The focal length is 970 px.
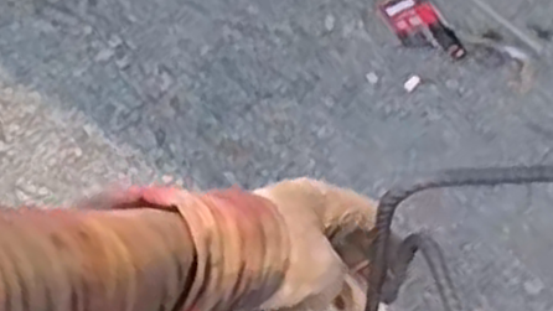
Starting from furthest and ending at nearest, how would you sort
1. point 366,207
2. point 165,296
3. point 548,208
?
1. point 548,208
2. point 366,207
3. point 165,296

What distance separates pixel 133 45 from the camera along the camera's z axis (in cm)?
99.2

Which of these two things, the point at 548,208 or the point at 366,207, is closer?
the point at 366,207

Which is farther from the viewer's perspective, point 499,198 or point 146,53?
point 146,53

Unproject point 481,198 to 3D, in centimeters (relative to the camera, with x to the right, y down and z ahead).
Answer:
(18.4, 3.9, 86.5)

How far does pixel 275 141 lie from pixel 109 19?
24.1 centimetres

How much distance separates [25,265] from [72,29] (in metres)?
0.652

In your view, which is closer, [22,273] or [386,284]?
[22,273]

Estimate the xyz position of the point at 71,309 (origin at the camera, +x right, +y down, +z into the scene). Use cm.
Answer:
(-8.4, 6.3, 40.1)

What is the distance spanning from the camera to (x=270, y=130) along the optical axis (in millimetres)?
916

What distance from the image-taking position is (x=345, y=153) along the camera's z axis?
0.891 meters

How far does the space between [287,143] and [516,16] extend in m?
0.301

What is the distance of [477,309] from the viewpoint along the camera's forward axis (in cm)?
79.1

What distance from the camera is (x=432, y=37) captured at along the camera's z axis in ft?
3.229

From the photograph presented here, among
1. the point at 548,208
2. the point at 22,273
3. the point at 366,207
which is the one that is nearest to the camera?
the point at 22,273

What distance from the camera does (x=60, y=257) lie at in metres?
0.403

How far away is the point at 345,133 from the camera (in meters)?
0.911

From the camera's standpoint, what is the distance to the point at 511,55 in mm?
980

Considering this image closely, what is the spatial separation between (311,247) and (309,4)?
539mm

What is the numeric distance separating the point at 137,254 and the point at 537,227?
49.3cm

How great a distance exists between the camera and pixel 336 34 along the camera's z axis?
3.298 feet

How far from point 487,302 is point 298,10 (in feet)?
1.278

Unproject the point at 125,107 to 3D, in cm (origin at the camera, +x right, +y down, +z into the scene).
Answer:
(-14.4, -4.6, 93.1)
